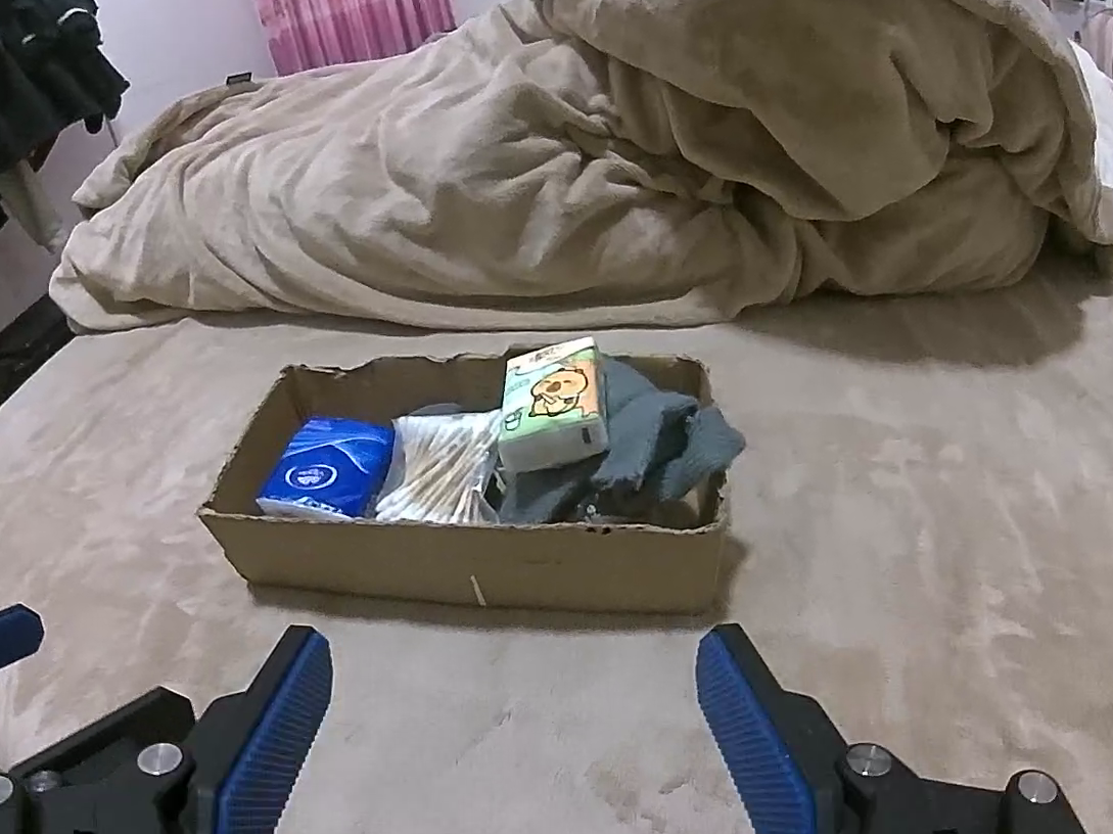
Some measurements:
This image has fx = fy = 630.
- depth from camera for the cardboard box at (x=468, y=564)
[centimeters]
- 28.1 cm.
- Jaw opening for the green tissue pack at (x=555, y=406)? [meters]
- 0.046 m.
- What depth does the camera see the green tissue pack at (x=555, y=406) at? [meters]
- 0.269 m.
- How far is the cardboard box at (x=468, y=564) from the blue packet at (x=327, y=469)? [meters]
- 0.092 m.
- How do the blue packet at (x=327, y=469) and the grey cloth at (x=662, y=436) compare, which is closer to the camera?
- The grey cloth.
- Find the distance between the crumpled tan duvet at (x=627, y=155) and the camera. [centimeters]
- 45.5 cm.
